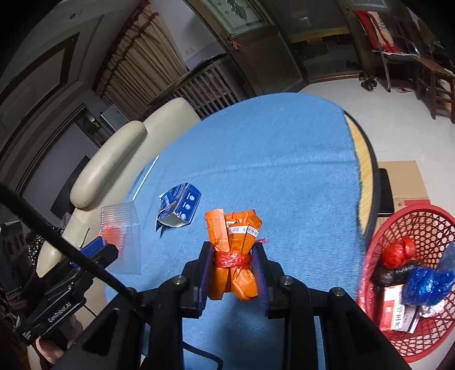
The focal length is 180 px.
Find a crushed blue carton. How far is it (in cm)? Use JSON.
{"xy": [179, 202], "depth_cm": 33.6}
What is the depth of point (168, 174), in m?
0.565
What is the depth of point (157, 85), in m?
2.677
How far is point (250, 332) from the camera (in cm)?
16.1
